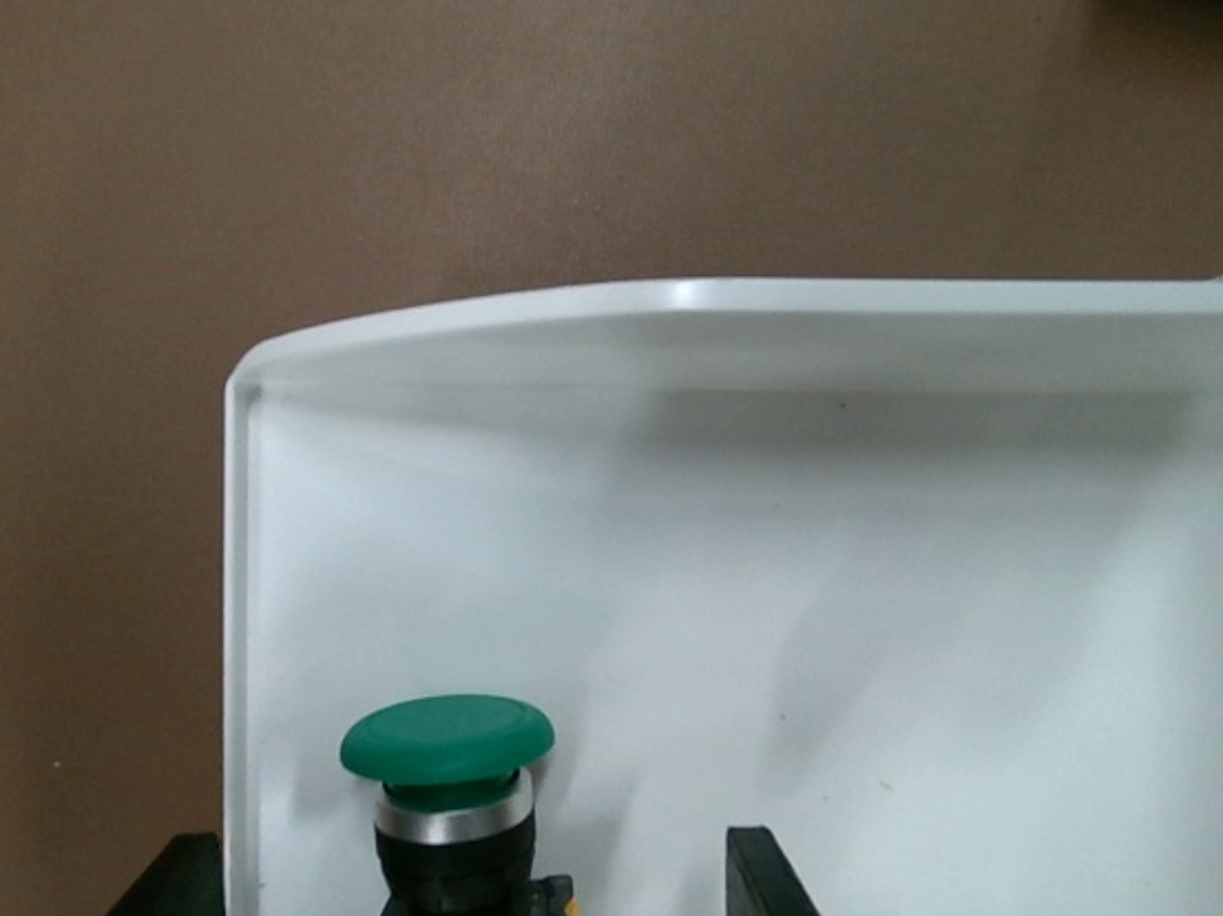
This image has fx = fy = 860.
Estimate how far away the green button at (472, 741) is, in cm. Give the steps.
True size ≈ 3.7 cm
Edge pixels: (343, 741), (553, 741)
Apparent size = 553 − 343 = 210 px
Distance = focal length × true size ÷ apparent size = 860 × 3.7 ÷ 210 = 15.2 cm
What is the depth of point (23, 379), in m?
0.249
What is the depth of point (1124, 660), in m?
0.175
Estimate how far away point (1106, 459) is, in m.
0.173
